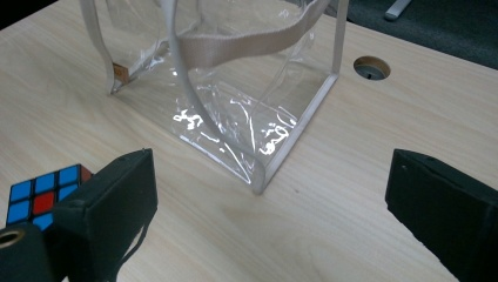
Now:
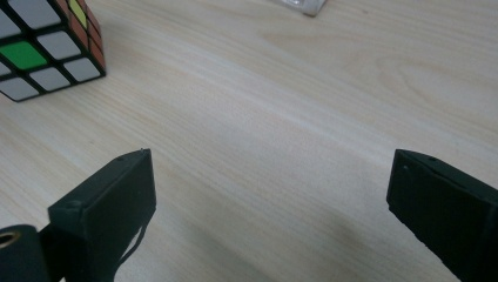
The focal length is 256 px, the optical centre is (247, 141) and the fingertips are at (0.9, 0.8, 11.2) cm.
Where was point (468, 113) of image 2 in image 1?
out of view
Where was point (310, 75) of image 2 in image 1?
[250, 251]
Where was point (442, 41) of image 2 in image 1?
[343, 224]
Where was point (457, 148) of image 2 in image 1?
out of view
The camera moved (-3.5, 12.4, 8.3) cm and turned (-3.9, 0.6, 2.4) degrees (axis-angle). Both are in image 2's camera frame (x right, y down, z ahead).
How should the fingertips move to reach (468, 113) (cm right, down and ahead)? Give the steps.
Match in image 1: out of view, so can't triangulate
Estimated depth ≈ 13.9 cm
Right of the camera = (x - centre x) × depth / focal length = (468 - 247) × 13.9 / 256 = 12.0 cm
Down from the camera = (y - centre y) × depth / focal length = (113 - 141) × 13.9 / 256 = -1.5 cm
Offset = (right, down, depth) - fingertips = (12.0, -1.5, 13.9) - (0.9, 0.8, 11.2) = (11.1, -2.3, 2.7) cm
Between the fingers? no
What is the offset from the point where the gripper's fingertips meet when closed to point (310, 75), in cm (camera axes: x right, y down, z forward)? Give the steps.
Match in image 1: (250, 251)
Lens distortion: small
Corrected for the turn = (250, 251) rotated by (3.9, -0.6, -2.4) degrees = (251, 231)
Parallax in y = 231 - 75 = 156 px
Pixels from centre = 231 - 141 = 90 px
Depth = (focal length × move down - pixels from centre × move ahead) / parallax = (256 × 12.4 - 90 × 8.3) / 156 = (3174.4 - 747) / 156 = 2427.4 / 156 = 15.6 cm
Right of the camera = (x - centre x) × depth / focal length = (310 - 247) × 15.6 / 256 = 3.8 cm
Down from the camera = (y - centre y) × depth / focal length = (75 - 141) × 15.6 / 256 = -4.0 cm
Offset = (right, down, depth) - fingertips = (3.8, -4.0, 15.6) - (0.9, 0.8, 11.2) = (2.9, -4.8, 4.4) cm
Between the fingers? no
